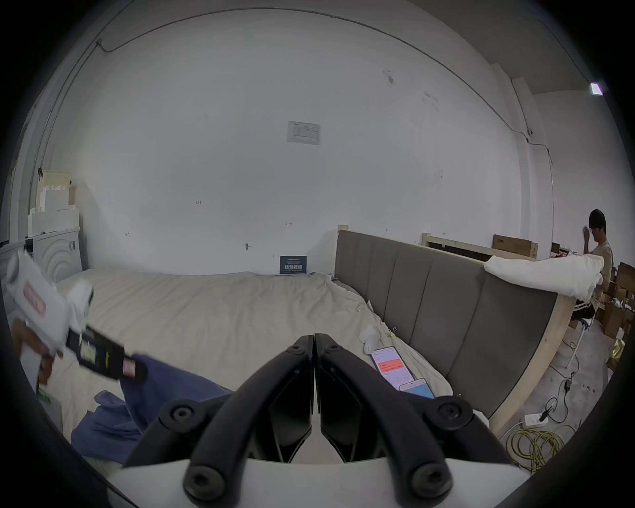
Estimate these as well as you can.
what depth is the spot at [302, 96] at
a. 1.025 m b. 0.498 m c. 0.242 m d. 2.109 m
a. 1.025 m
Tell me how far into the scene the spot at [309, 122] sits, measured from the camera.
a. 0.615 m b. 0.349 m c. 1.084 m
c. 1.084 m
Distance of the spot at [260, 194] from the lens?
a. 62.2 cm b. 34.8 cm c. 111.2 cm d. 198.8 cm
c. 111.2 cm
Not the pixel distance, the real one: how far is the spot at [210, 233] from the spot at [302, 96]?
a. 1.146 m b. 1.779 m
a. 1.146 m
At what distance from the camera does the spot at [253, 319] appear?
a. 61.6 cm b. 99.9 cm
a. 61.6 cm
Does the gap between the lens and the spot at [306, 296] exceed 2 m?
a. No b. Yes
a. No
